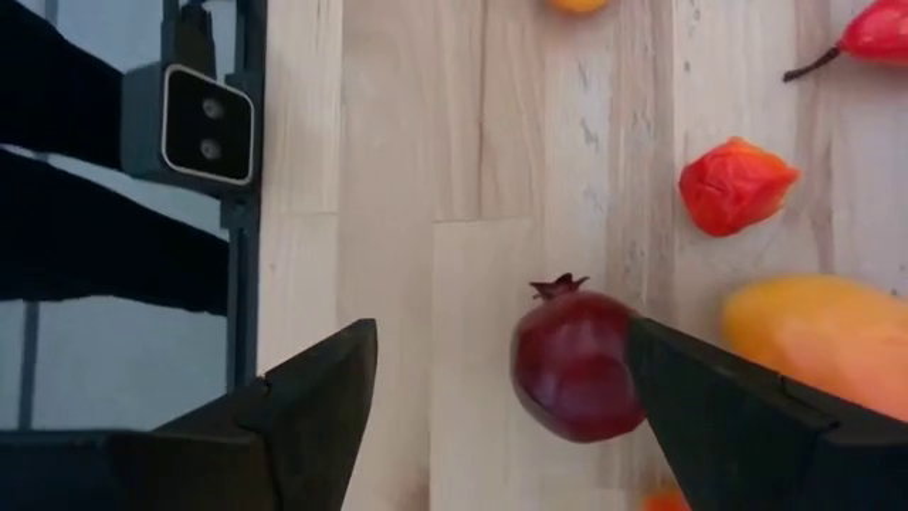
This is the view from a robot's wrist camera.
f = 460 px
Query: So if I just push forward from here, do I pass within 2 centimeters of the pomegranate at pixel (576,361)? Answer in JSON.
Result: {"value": false}
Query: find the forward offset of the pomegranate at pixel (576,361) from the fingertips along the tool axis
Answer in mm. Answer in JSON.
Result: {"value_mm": 19}
